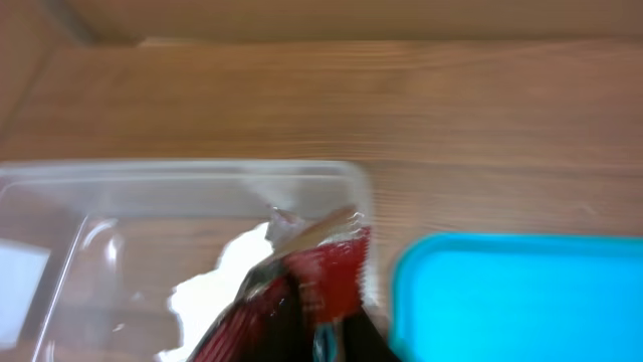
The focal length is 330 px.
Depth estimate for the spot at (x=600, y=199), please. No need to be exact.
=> 29 cm
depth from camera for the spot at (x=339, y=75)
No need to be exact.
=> 39 cm
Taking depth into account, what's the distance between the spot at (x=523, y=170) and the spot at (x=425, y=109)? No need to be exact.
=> 12 cm
